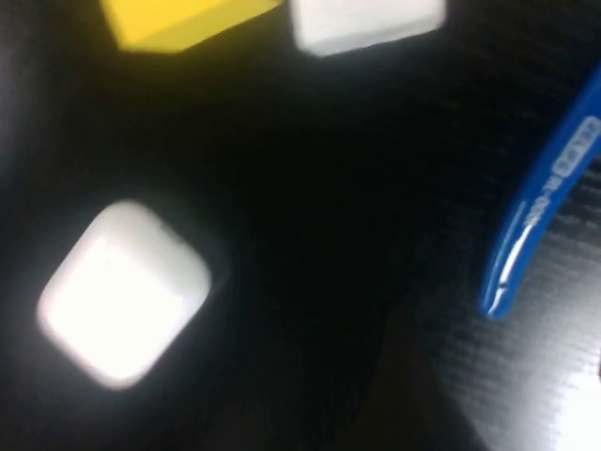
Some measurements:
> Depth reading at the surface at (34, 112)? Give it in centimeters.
Somewhere near 19.4 cm.
